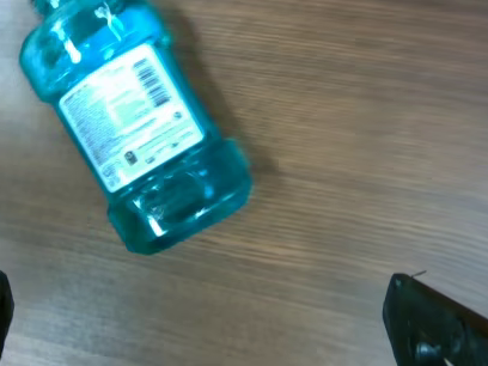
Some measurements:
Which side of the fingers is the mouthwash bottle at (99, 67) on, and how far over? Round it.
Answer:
2 in to the left, roughly.
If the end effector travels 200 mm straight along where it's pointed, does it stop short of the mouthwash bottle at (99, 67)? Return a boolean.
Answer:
False
